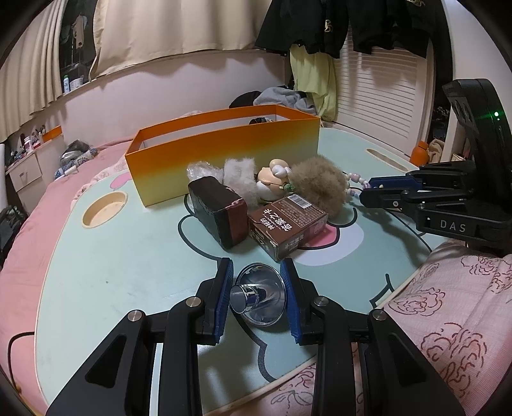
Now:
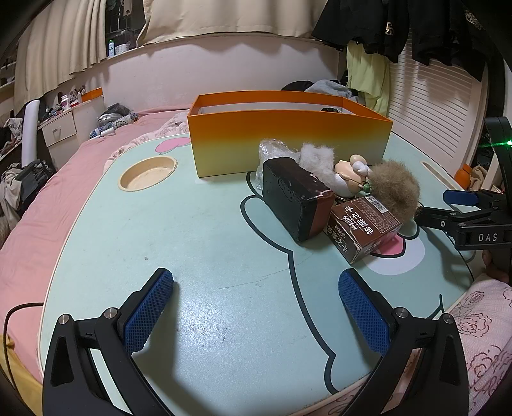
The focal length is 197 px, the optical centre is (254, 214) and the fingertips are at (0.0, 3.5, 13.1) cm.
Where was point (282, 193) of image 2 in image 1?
[203, 209]
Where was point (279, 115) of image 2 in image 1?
[207, 137]
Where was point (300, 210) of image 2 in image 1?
[215, 221]
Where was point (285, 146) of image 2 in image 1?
[210, 166]
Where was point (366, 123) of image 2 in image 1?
[293, 126]
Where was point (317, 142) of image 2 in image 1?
[241, 156]
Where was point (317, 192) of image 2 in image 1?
[229, 203]
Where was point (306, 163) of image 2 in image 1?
[228, 177]
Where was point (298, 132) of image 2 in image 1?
[227, 149]
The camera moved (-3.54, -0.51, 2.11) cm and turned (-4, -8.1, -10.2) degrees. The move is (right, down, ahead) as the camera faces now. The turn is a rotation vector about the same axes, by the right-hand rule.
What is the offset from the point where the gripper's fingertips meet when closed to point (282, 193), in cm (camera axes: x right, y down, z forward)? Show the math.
In image 1: (203, 209)
Lens distortion: small
Without the rotation = (203, 209) rotated by (4, 8.1, 10.2) degrees = (234, 189)
Shift in x = 234 − 282 = -48 px
Pixels from centre = 234 − 254 = -20 px
Depth = (focal length × move right − pixels from centre × move ahead) / shift = (197 × (-3.54) − (-20) × 2.11) / (-48) = (-697.38 − (-42.2)) / (-48) = -655.18 / (-48) = 13.6 cm
Right of the camera = (x − centre x) × depth / focal length = (282 − 254) × 13.6 / 197 = 1.9 cm
Down from the camera = (y − centre y) × depth / focal length = (193 − 214) × 13.6 / 197 = -1.4 cm
From the fingertips = (right, down, depth) − fingertips = (1.9, -1.4, 13.6) − (0.0, 3.5, 13.1) = (1.9, -4.9, 0.5) cm
If I closed now, would that point be between the fingertips? no
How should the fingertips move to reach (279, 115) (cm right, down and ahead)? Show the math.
In image 1: (207, 137)
Lens distortion: too large to triangulate
Depth ≈ 16.4 cm
Right of the camera ≈ 2.3 cm
Down from the camera ≈ -9.1 cm
From the fingertips = (right, down, depth) − fingertips = (2.3, -9.1, 16.4) − (0.0, 3.5, 13.1) = (2.3, -12.6, 3.3) cm
If I closed now, would that point be between the fingertips? no
